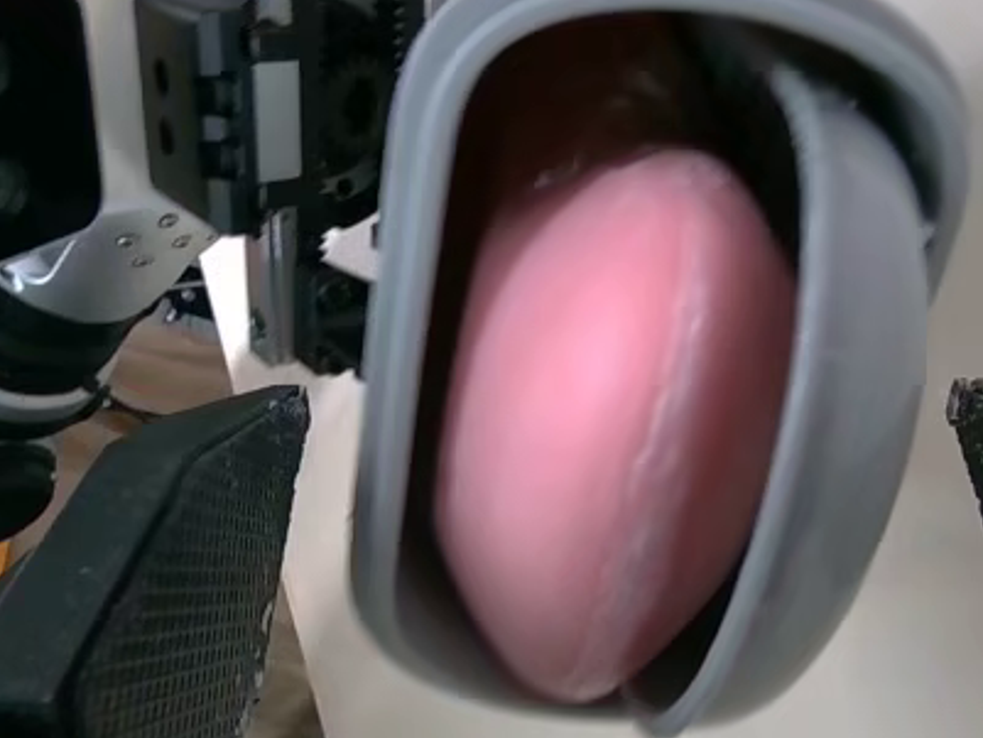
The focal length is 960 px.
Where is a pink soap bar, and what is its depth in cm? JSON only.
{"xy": [628, 319], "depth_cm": 6.5}
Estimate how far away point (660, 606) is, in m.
0.07
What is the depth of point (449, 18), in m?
0.07
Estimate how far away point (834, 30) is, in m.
0.07
